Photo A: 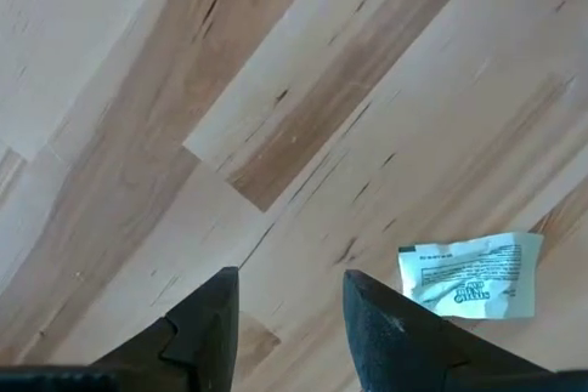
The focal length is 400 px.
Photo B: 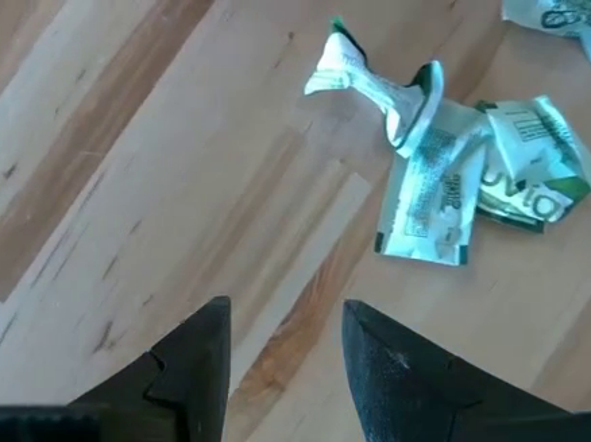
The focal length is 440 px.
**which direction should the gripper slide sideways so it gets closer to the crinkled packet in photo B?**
Right.

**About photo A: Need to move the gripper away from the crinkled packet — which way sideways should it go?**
Left.

